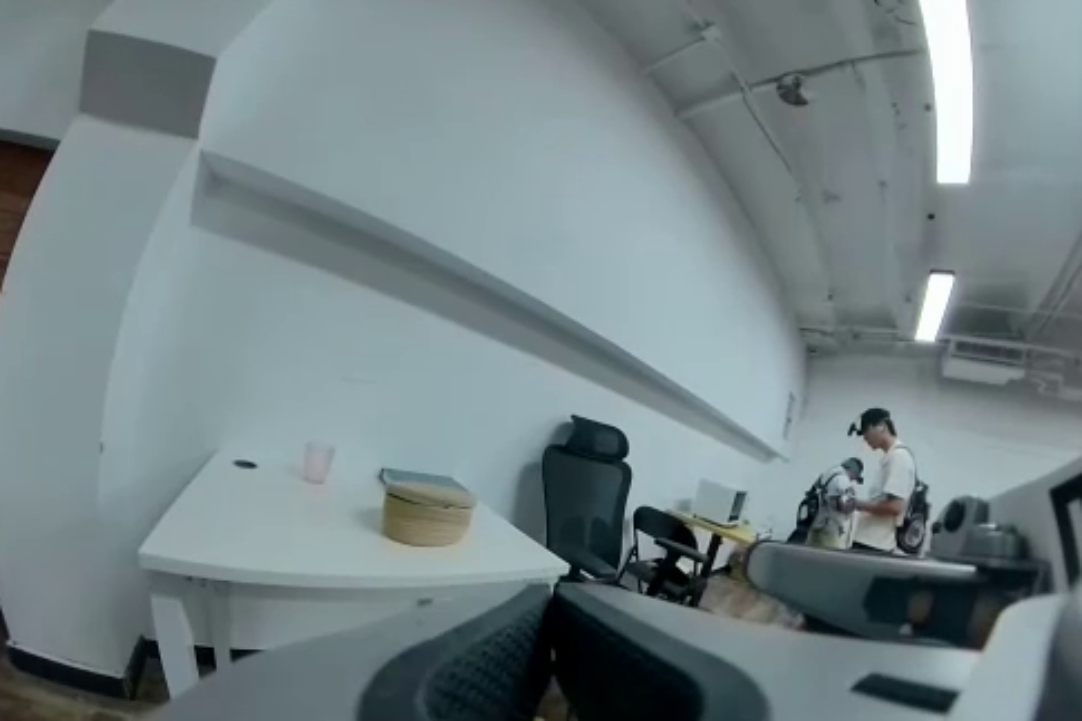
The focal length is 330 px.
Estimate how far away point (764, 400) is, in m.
2.948
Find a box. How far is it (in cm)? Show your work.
Pixel: (424, 505)
Endpoints: (385, 511), (470, 520)
Size in the image = √((470 − 385)² + (520 − 511)²) = 85 px
Actual size ≈ 18.4 cm
Distance from the camera = focal length × actual size / size in the image = 330 × 18.4 / 85 = 71.4 cm
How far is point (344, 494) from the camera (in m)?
0.801
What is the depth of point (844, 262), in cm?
256.2
